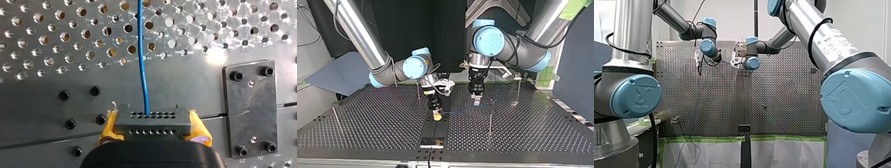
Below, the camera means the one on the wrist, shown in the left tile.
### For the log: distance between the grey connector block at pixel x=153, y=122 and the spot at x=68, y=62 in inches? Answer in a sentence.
Going straight from the grey connector block at pixel x=153, y=122 to the spot at x=68, y=62 covers 5.1 inches.

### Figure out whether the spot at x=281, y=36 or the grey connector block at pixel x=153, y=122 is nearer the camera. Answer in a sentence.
Comparing how far the grey connector block at pixel x=153, y=122 and the spot at x=281, y=36 are from the camera, the nearer is the grey connector block at pixel x=153, y=122.

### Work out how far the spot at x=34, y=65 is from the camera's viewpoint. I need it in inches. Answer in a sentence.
The spot at x=34, y=65 lies at roughly 8.0 inches from the camera.

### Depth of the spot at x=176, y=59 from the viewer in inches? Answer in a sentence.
Relative to the camera, the spot at x=176, y=59 sits at a depth of 8.2 inches.

